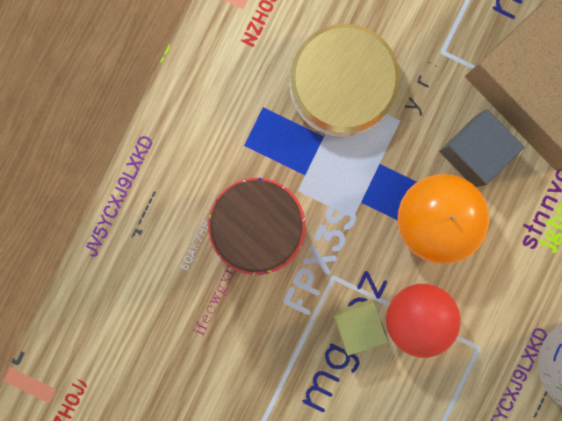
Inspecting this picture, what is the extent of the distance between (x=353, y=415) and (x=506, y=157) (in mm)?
236

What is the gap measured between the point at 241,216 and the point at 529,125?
9.50 inches

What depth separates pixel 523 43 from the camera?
636 mm

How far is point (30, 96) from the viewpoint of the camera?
163.7 cm

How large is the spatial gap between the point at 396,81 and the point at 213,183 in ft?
0.544

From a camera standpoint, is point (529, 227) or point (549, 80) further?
point (529, 227)

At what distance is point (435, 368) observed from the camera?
68.0cm

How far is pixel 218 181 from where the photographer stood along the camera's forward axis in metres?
0.683

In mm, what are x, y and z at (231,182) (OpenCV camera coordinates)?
(-40, -22, 684)

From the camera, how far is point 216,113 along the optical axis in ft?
2.247

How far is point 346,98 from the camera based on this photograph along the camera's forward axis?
651mm

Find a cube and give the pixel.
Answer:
[481,149]

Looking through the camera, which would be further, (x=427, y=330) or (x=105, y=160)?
(x=105, y=160)

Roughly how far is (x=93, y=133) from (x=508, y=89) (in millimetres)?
1134

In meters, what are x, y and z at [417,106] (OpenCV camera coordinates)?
(0.110, -0.084, 0.686)

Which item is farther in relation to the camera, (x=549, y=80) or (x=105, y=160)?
(x=105, y=160)

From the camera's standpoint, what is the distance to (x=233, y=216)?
0.573 m

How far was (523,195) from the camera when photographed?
68.4 centimetres

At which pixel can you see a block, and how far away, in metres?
(359, 327), 0.649 metres
